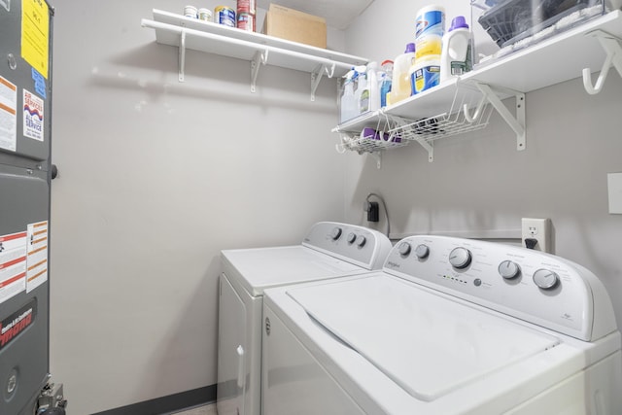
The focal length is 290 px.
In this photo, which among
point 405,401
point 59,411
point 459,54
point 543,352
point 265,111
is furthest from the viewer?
point 265,111

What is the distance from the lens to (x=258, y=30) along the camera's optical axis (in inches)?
81.1

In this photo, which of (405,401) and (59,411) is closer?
(405,401)

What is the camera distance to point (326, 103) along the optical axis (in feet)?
7.38

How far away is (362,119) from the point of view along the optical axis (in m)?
1.53

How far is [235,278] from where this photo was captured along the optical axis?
4.42 ft

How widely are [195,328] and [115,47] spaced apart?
177cm

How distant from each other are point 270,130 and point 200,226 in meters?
0.82

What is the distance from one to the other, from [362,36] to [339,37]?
0.30 m

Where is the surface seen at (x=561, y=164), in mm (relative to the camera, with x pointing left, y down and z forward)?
(-875, -150, 1017)

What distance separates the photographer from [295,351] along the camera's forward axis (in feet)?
2.52

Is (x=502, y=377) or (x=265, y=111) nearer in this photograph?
(x=502, y=377)

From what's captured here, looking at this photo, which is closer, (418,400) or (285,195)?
(418,400)

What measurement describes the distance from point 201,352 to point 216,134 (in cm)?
143

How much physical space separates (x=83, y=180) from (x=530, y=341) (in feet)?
6.86

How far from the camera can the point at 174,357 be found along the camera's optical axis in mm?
1833

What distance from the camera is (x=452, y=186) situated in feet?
4.68

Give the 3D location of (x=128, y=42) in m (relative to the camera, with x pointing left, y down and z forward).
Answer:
(1.08, -0.98, 1.72)

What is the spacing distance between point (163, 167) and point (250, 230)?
0.67 m

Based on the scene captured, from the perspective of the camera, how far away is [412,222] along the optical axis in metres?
1.66

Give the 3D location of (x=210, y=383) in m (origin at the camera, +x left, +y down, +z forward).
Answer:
(0.66, 1.15, 1.90)

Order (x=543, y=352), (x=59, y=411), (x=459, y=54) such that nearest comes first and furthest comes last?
(x=543, y=352)
(x=59, y=411)
(x=459, y=54)

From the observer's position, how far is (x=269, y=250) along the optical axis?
1854 mm
